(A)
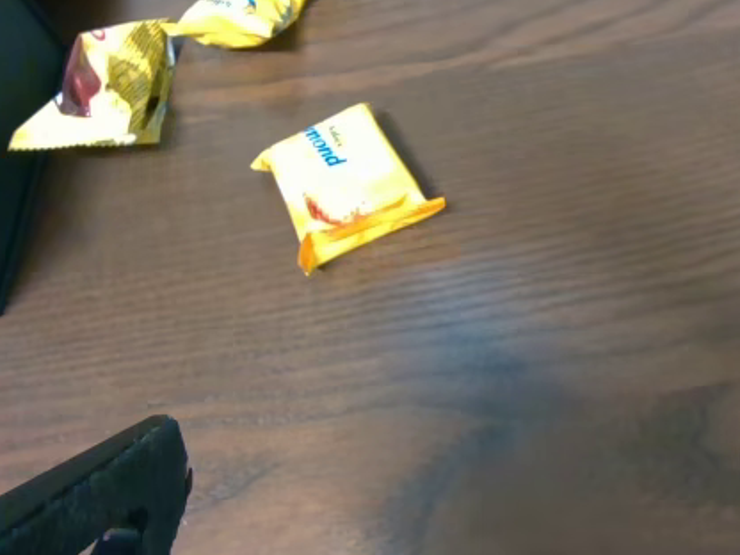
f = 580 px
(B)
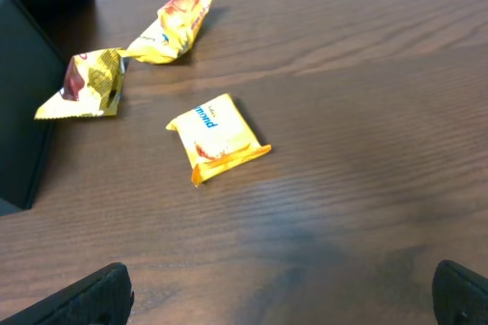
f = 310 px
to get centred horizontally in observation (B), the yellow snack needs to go right.
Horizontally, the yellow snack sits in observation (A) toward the left.
